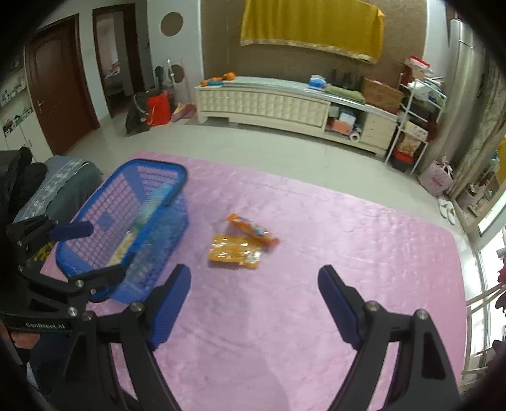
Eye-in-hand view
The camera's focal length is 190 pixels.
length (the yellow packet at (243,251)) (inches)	3.6
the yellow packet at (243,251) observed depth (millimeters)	347
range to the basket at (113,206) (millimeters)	320
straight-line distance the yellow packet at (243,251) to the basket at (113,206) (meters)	0.283
